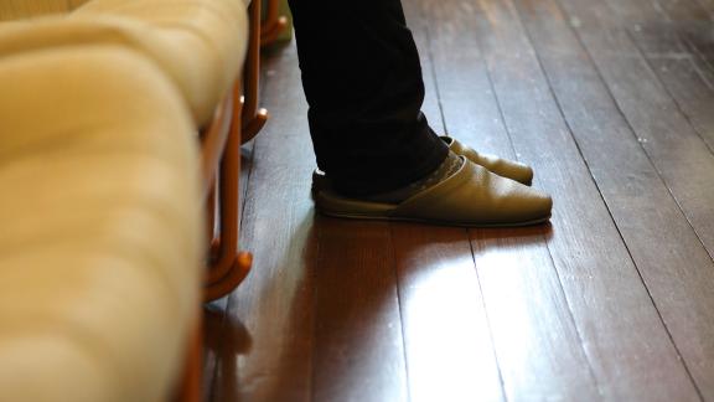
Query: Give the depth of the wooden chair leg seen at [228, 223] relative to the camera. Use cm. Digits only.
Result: 152.7
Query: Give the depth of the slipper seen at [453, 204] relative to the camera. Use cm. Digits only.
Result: 173.7
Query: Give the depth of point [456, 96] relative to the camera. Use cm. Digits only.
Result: 215.0
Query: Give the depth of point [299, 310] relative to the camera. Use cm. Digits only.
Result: 159.7
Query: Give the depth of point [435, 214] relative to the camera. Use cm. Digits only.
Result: 174.7
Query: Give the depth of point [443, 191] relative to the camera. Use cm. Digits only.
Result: 172.8
